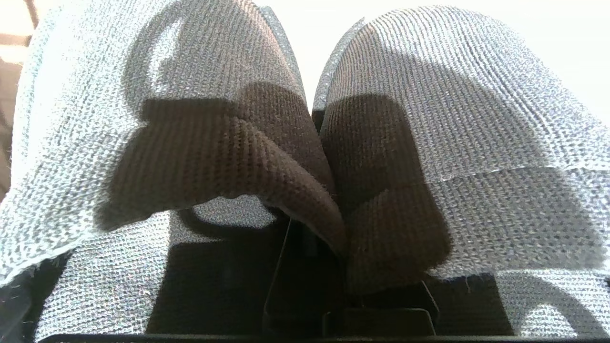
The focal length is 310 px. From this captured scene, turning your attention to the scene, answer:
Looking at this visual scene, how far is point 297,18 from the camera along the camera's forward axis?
1.296 feet

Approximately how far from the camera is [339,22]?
1.281 ft

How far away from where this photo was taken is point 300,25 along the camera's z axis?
1.308ft
